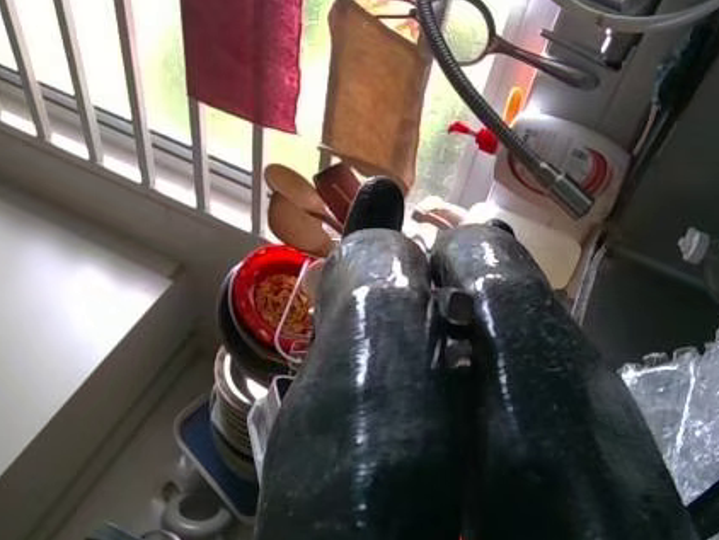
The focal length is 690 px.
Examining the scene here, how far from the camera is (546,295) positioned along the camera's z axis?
0.074 meters

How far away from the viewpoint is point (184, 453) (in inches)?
45.63

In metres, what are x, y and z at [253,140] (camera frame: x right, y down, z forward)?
(-0.141, -0.174, 0.928)

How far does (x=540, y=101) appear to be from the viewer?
0.690 m

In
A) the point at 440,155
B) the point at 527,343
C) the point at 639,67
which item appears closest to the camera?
the point at 527,343

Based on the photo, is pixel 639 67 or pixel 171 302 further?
pixel 171 302

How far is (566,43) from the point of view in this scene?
604 millimetres

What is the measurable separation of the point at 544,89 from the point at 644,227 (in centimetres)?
17.2

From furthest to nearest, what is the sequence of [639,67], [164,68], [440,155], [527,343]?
[164,68]
[440,155]
[639,67]
[527,343]

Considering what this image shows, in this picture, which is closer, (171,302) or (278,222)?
(278,222)

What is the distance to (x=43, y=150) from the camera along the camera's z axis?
1.156 m

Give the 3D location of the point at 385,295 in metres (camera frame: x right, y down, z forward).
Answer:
(0.003, 0.003, 0.071)

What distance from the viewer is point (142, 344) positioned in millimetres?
1133

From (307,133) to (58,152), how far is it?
48.1 centimetres

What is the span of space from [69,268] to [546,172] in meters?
0.887

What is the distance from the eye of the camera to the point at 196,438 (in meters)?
1.130

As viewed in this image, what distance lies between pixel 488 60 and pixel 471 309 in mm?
704

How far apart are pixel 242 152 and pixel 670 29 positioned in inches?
25.32

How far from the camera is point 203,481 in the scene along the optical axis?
3.783 feet

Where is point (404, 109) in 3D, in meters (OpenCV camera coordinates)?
(0.052, -0.181, 0.768)

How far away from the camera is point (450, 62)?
1.766 ft

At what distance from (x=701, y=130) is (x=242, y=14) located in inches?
20.07
